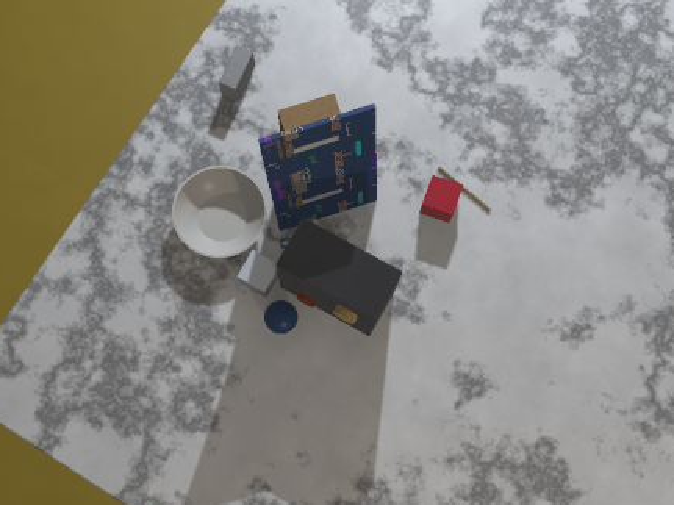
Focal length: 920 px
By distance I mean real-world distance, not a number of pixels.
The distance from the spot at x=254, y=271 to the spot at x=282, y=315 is 6.2 cm.
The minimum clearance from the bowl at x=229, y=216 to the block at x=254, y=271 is 0.6 cm.
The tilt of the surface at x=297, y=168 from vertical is 11°.
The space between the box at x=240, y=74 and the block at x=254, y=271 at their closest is 19.9 cm.
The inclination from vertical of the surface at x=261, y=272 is 89°.
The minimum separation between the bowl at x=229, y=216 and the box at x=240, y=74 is 9.5 cm.
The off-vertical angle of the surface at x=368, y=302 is 90°.
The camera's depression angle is 77°.
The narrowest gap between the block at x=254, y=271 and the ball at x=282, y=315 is 1.3 cm.
